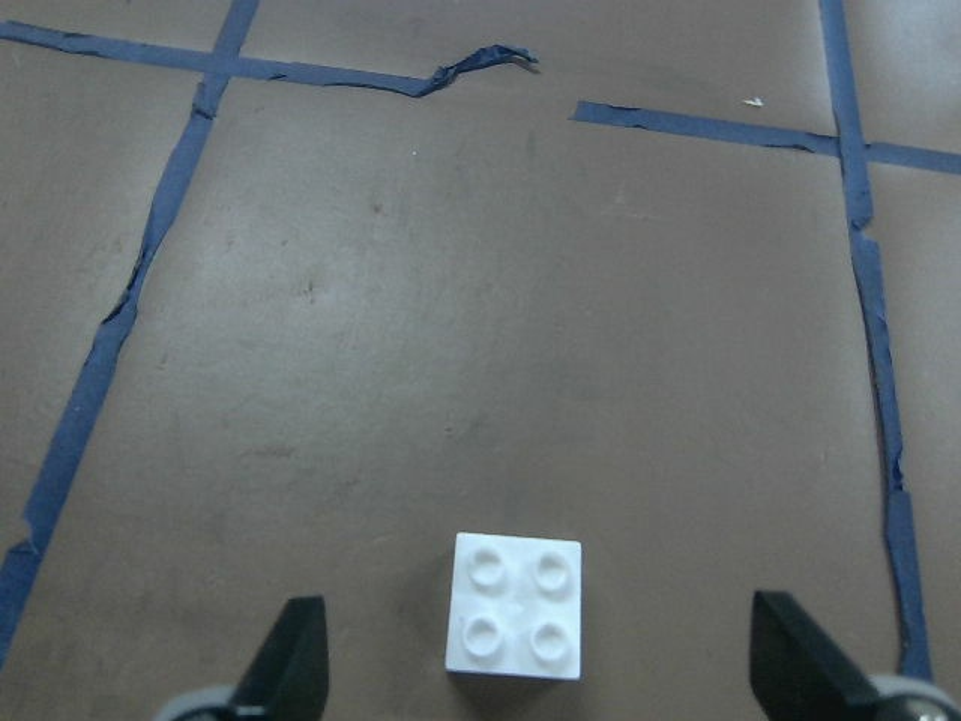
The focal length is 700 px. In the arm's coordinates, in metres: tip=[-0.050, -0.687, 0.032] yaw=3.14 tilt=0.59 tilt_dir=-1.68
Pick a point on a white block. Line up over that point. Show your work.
White block: at (515, 586)
Going straight down, the gripper lands at: (531, 616)
Gap right in the image ≈ -0.003 m
Gap up in the image ≈ 0.007 m
Image right, in the arm's axes = (cos(yaw), sin(yaw)) = (cos(3.14), sin(3.14)) = (-1.000, 0.002)
Image up, in the arm's axes = (-sin(yaw), cos(yaw)) = (-0.002, -1.000)
Move = gap right × image right + gap up × image up = -0.003 × (-1.000, 0.002) + 0.007 × (-0.002, -1.000) = (0.003, -0.007) m
Target = tip + move = (-0.050, -0.687) + (0.003, -0.007) = (-0.047, -0.694) m
Length of the move = √(0.003² + (-0.007)²) = 0.008 m
Lined up before moving (within 0.02 m)? 0.008 < 0.02, so yes
